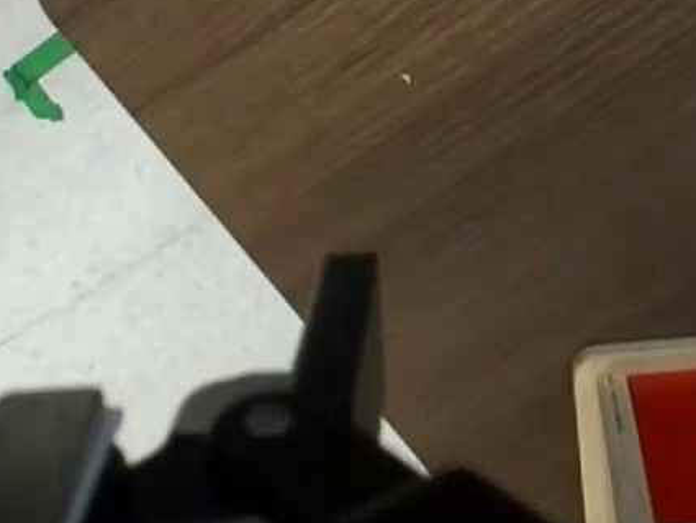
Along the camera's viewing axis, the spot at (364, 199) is 38.0 cm out.
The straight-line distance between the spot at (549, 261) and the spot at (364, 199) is 6.2 cm.
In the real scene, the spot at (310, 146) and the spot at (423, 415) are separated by 9.9 cm, point to point.
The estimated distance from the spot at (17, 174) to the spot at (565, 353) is 92.0 cm.
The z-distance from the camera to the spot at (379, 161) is 37.4 cm.
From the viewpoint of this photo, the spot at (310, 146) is 37.6 cm away.
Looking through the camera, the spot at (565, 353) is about 39.0 cm away.
